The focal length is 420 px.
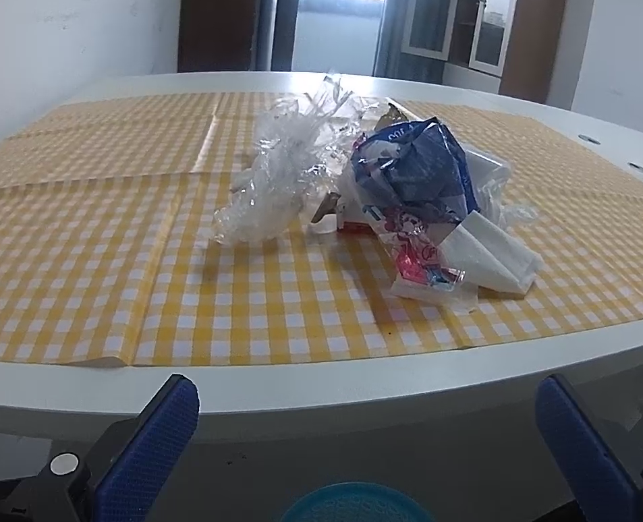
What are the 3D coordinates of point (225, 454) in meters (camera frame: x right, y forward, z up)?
(-0.241, 0.906, -0.462)

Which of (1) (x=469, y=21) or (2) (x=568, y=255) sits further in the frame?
(1) (x=469, y=21)

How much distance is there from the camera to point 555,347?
23.1 centimetres

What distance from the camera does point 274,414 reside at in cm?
18.9

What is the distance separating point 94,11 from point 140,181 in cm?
100.0

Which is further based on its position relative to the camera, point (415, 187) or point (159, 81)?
point (159, 81)

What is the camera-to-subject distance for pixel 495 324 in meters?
0.251

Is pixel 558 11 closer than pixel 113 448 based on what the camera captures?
No

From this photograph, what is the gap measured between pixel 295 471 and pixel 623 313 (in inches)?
32.33

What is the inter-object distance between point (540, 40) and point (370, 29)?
5.685 ft

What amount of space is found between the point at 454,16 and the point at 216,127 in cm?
303.9

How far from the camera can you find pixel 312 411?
0.192m

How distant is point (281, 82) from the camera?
3.210 ft

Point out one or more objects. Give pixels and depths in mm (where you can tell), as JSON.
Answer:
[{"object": "pink wrapper", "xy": [415, 258], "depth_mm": 255}, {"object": "clear plastic wrap", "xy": [287, 170]}, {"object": "white tissue", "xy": [490, 251], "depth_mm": 279}, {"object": "blue bag", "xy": [415, 170], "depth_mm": 279}, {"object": "yellow checked cloth", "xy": [58, 251], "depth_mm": 285}]

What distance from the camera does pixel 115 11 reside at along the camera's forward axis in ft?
3.655

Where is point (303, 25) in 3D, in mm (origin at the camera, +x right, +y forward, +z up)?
(-210, 3354, 2148)

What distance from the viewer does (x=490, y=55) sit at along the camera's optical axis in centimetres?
242.7

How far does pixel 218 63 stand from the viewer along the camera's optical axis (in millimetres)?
2276
